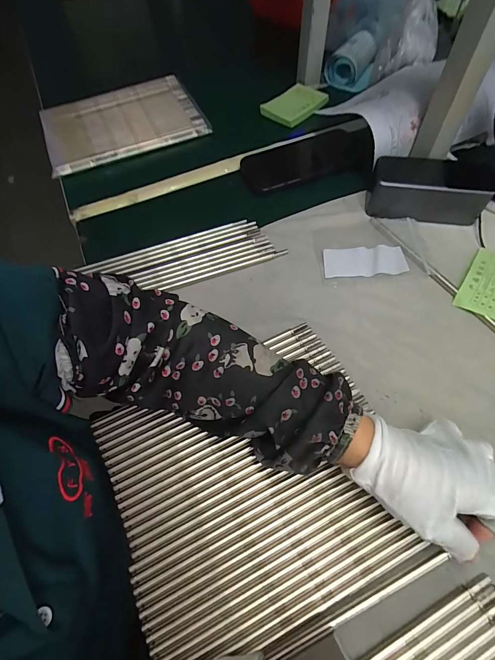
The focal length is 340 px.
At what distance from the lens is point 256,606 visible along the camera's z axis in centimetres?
23.2

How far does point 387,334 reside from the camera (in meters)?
0.357

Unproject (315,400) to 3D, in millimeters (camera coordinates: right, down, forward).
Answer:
(47, 50, 232)

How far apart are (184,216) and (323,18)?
392 millimetres

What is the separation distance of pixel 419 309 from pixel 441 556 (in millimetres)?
234

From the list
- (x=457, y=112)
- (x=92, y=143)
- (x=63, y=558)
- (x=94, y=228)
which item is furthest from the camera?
(x=92, y=143)

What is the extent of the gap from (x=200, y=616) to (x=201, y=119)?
66.0 cm

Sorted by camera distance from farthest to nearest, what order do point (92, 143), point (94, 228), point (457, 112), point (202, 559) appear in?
point (92, 143)
point (94, 228)
point (457, 112)
point (202, 559)

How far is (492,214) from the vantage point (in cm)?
43.8

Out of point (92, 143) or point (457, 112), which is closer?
point (457, 112)

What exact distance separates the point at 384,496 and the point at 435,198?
360 millimetres

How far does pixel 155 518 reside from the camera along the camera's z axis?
264 millimetres

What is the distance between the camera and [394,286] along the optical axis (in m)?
0.390

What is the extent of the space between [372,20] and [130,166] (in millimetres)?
518

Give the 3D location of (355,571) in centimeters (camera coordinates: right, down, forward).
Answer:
(8.2, 18.5, 24.2)

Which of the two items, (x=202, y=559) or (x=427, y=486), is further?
(x=202, y=559)

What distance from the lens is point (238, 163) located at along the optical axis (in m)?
0.526

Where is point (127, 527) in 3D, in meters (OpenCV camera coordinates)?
(-0.099, 0.164, 0.260)

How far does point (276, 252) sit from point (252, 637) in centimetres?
37.5

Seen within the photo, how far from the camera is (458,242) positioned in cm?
42.3

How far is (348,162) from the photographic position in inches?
19.53

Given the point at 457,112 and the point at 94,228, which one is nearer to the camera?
the point at 457,112

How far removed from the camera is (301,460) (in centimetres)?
23.0
